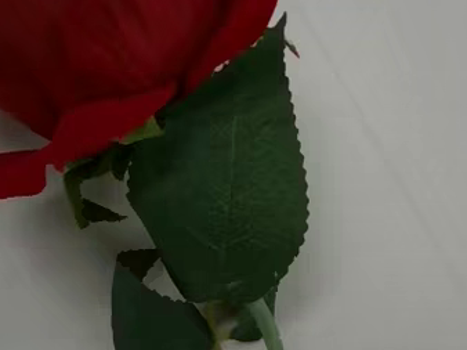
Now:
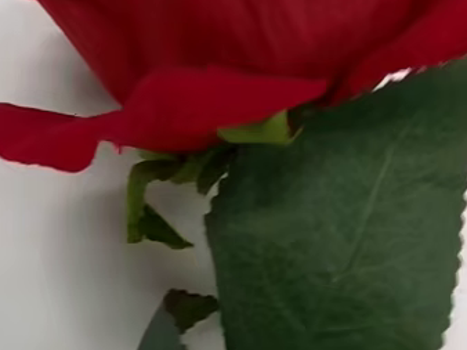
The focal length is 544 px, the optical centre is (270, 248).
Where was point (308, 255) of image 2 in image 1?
[203, 197]
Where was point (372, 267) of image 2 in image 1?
[247, 192]
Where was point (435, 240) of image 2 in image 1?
[284, 161]
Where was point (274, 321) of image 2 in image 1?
[196, 247]
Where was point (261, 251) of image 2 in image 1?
[172, 204]
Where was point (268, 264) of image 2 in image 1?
[180, 212]
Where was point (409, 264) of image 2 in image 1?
[271, 183]
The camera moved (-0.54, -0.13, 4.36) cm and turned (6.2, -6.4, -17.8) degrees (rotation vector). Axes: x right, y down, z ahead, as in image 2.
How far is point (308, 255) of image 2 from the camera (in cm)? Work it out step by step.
Match in image 1: (203, 197)
Lens distortion: small
With the camera's turn undone = (203, 197) rotated by (-6.2, 6.4, 17.8) degrees = (273, 247)
Shift in x = 273 - 308 = -35 px
Pixels from centre = 273 - 270 = 3 px
Depth = (focal length * move right - pixels from centre * move ahead) / shift = (544 * (-0.54) - 3 * 4.36) / (-35) = (-293.76 - 13.08) / (-35) = -306.84 / (-35) = 8.8 cm
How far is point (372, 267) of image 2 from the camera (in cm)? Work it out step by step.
Match in image 1: (247, 192)
Lens distortion: small
With the camera's turn undone = (247, 192) rotated by (-6.2, 6.4, 17.8) degrees = (316, 255)
Shift in x = 316 - 372 = -56 px
Pixels from centre = 316 - 270 = 46 px
Depth = (focal length * move right - pixels from centre * move ahead) / shift = (544 * (-0.54) - 46 * 4.36) / (-56) = (-293.76 - 200.56) / (-56) = -494.32 / (-56) = 8.8 cm
